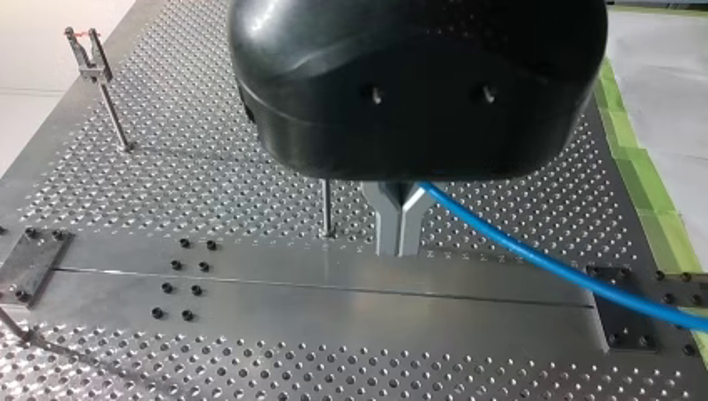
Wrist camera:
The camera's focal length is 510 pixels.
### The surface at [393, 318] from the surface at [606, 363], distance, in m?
0.209

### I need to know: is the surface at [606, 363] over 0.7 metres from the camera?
No.

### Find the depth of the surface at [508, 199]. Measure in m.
0.636

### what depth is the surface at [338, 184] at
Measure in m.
0.646

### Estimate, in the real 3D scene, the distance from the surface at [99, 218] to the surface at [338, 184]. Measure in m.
0.284

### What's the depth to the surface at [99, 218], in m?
0.593

